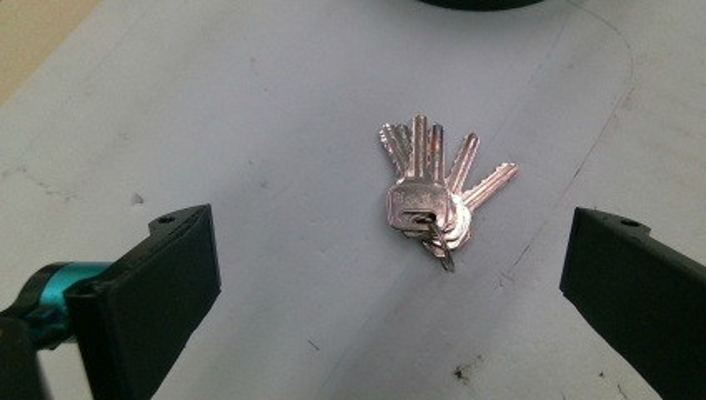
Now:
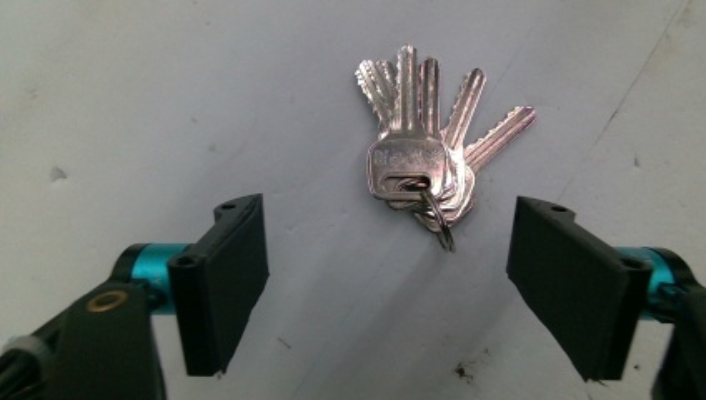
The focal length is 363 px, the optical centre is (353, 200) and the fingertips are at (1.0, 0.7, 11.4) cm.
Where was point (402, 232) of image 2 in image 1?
[412, 257]
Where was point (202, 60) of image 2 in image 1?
[259, 117]
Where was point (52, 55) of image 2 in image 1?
[142, 108]
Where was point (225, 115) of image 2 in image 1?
[275, 160]
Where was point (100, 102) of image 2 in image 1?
[176, 145]
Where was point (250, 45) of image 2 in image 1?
[298, 108]
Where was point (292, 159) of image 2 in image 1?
[327, 196]
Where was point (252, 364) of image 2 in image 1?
[285, 363]
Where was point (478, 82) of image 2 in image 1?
[473, 143]
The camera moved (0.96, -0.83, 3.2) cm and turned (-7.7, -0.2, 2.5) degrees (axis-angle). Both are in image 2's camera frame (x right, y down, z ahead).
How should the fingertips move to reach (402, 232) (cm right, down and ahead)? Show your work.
In image 1: (412, 257)
Lens distortion: small
Corrected for the turn = (412, 257) rotated by (7.7, 0.2, -2.5) degrees = (414, 205)
Shift in y = 205 − 232 = -27 px
Pixels from centre = 205 − 200 = 5 px
Depth = (focal length × move down − pixels from centre × move ahead) / shift = (363 × (-0.83) − 5 × 3.2) / (-27) = (-301.29 − 16) / (-27) = -317.29 / (-27) = 11.8 cm
Right of the camera = (x − centre x) × depth / focal length = (402 − 353) × 11.8 / 363 = 1.6 cm
Down from the camera = (y − centre y) × depth / focal length = (232 − 200) × 11.8 / 363 = 1.0 cm
From the fingertips = (right, down, depth) − fingertips = (1.6, 1.0, 11.8) − (1.0, 0.7, 11.4) = (0.6, 0.3, 0.4) cm
Would the fingertips close on that exact spot? yes
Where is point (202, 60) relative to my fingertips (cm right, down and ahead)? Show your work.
In image 1: (259, 117)
Lens distortion: small
Corrected for the turn = (259, 117) rotated by (7.7, 0.2, -2.5) degrees = (252, 68)
Shift in x = 252 − 202 = 50 px
Pixels from centre = 252 − 353 = -101 px
Depth = (focal length × move right − pixels from centre × move ahead) / shift = (363 × 0.96 − (-101) × 3.2) / 50 = (348.48 − (-323.2)) / 50 = 671.68 / 50 = 13.4 cm
Right of the camera = (x − centre x) × depth / focal length = (202 − 353) × 13.4 / 363 = -5.6 cm
Down from the camera = (y − centre y) × depth / focal length = (60 − 200) × 13.4 / 363 = -5.2 cm
From the fingertips = (right, down, depth) − fingertips = (-5.6, -5.2, 13.4) − (1.0, 0.7, 11.4) = (-6.6, -5.9, 2.0) cm
Would the fingertips close on that exact spot? no
